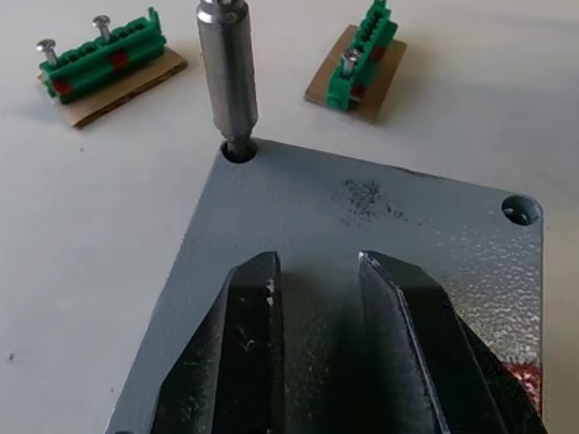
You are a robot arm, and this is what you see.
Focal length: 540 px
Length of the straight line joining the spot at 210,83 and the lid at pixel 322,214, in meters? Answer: 0.034 meters
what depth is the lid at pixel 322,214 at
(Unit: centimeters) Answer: 11.1 centimeters
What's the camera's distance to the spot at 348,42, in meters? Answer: 0.215 meters
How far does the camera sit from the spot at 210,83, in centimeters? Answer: 9.9 centimeters
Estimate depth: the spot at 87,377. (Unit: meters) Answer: 0.146 meters
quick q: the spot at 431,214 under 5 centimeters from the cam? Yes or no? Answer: no
